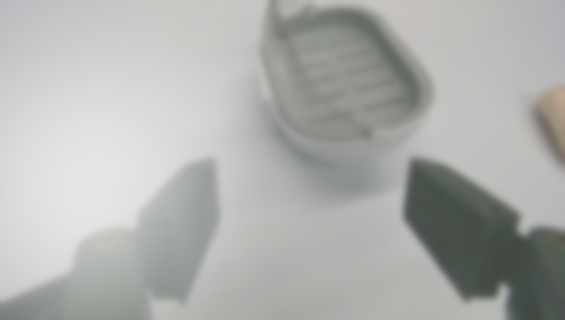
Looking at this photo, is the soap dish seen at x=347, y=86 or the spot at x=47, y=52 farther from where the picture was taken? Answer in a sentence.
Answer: The spot at x=47, y=52 is further.
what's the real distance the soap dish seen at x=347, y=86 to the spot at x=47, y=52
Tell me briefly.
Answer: Looks like 9.0 in.
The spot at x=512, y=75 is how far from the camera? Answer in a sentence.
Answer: It's about 10.9 in away.
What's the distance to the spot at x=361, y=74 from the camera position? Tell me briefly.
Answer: Roughly 7.4 in from the viewpoint.
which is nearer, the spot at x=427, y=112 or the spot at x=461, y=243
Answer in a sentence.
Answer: The spot at x=461, y=243 is in front.
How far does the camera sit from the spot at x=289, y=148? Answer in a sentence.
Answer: It's about 7.5 in away.
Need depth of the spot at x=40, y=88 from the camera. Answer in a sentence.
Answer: The depth is 7.8 in.
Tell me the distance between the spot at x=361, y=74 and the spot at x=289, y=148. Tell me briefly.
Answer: Looks like 2.6 in.
